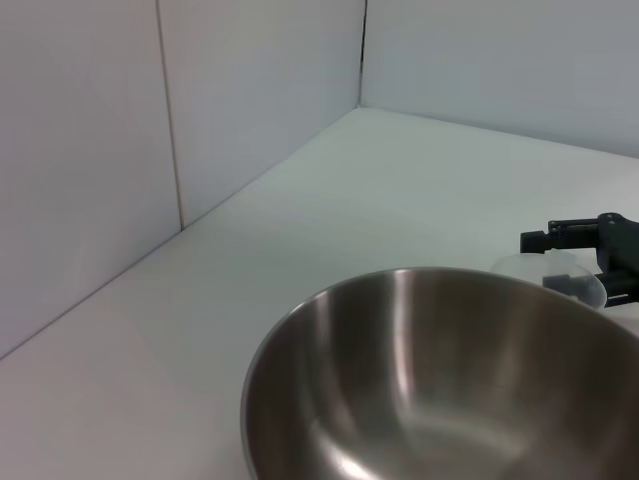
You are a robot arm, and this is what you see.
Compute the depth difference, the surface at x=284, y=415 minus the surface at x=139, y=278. about -18.5cm
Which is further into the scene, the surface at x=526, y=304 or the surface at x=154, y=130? the surface at x=154, y=130
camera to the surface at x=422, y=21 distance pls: about 77.5cm
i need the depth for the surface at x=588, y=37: about 70.1cm
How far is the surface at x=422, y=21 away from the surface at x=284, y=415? about 60.2cm
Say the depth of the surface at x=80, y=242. about 46.8cm
